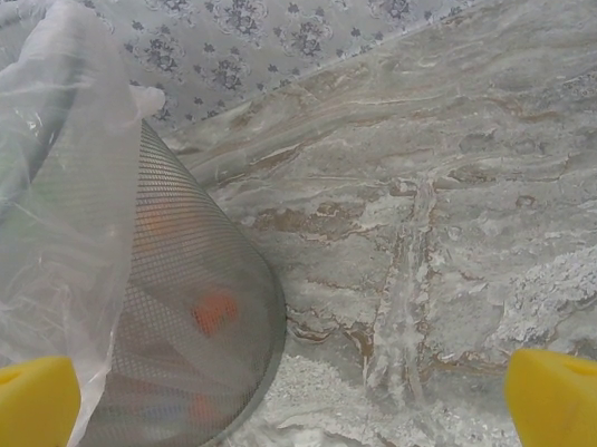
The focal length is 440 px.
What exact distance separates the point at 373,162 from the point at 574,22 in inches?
9.62

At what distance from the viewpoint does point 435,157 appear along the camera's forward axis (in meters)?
0.420

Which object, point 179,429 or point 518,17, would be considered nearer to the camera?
point 179,429

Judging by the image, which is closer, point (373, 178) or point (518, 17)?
point (373, 178)

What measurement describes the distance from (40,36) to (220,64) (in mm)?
391

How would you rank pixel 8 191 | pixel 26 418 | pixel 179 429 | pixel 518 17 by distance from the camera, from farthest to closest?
pixel 518 17 → pixel 179 429 → pixel 8 191 → pixel 26 418

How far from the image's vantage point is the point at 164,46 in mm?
528

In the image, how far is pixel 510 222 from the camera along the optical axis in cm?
36.1

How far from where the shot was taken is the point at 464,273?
1.166 ft

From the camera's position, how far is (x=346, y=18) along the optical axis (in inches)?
20.58

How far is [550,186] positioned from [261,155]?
30.2 cm

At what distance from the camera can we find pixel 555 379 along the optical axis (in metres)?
0.080

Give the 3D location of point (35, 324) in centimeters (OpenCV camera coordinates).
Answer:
(-9.0, 3.5, 14.7)

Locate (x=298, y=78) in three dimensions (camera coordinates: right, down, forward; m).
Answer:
(0.000, -0.191, 0.567)

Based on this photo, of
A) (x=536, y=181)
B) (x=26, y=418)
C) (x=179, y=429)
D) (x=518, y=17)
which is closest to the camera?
(x=26, y=418)

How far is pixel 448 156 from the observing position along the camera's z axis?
1.364 ft

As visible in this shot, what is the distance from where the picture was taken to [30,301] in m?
0.145

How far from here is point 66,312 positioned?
16.1 centimetres

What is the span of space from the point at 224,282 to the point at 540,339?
0.227m

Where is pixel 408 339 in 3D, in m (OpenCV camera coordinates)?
(0.087, 0.091, 0.347)

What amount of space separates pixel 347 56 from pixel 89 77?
1.378 ft

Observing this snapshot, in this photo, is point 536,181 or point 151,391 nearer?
point 151,391

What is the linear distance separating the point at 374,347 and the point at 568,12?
0.393m
